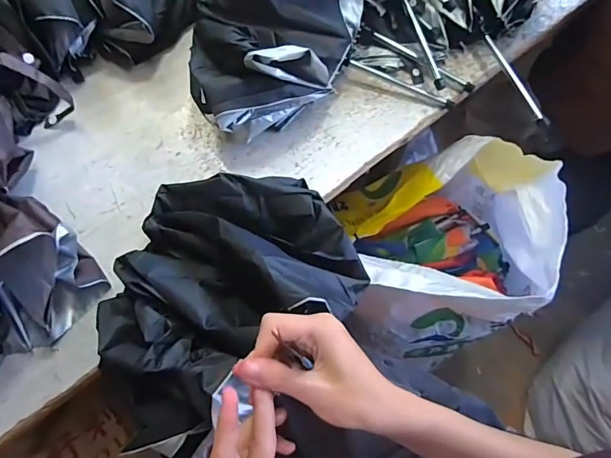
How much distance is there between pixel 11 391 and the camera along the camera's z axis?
46.2 centimetres

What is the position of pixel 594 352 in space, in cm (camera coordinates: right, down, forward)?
(68.5, 29.4, 102.2)

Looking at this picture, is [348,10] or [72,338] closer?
[72,338]

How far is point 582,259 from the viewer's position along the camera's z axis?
4.373 ft

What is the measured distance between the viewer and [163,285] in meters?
0.406

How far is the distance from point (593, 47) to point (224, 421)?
889mm

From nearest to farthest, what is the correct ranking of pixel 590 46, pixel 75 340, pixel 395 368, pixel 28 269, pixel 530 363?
1. pixel 28 269
2. pixel 75 340
3. pixel 395 368
4. pixel 590 46
5. pixel 530 363

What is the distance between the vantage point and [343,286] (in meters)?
0.423

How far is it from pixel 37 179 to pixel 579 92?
0.950m

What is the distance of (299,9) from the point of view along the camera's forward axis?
54.9cm

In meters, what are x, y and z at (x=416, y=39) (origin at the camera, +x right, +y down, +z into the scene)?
(0.160, -0.274, 0.621)

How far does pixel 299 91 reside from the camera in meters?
0.531

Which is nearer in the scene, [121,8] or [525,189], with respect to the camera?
[121,8]

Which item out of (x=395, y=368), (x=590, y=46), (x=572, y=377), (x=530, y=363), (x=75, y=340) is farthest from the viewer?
(x=530, y=363)

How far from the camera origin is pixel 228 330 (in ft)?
1.302

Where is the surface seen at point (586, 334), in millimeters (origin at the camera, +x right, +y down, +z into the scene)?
(727, 273, 1111)

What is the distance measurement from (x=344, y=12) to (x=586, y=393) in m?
0.988

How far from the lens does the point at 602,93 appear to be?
800 millimetres

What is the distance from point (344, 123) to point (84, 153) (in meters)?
0.352

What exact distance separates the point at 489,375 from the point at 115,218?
1079 mm

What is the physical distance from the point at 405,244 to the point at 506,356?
24.87 inches

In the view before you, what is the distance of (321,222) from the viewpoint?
0.445 m

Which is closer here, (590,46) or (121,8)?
(121,8)
